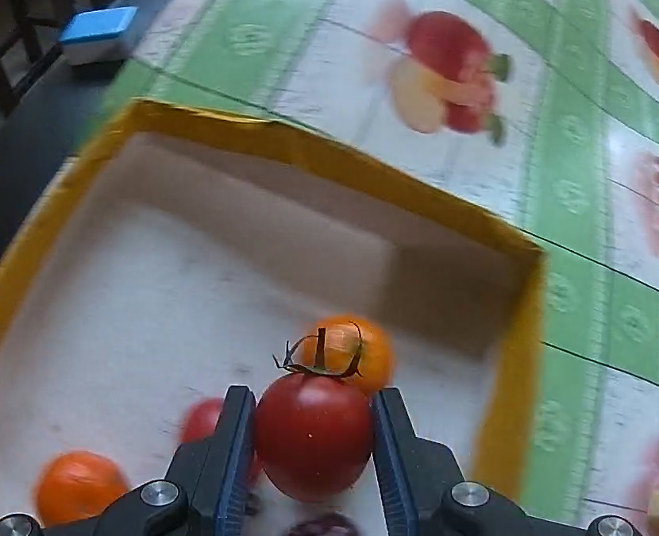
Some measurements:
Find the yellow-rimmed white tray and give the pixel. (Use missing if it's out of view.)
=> (520, 373)
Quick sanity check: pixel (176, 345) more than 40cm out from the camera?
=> no
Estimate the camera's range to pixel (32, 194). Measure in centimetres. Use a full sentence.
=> The distance between the lens and pixel (32, 194) is 20.6cm.
